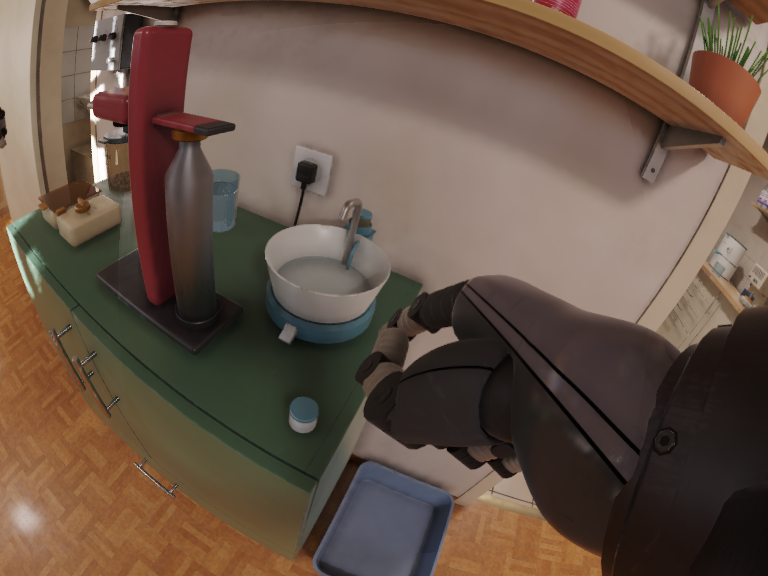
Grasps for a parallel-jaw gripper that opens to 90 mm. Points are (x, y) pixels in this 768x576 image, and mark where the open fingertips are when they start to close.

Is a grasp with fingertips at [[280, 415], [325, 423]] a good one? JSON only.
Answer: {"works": true}

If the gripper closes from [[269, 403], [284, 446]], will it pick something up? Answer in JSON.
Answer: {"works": false, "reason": "slips"}

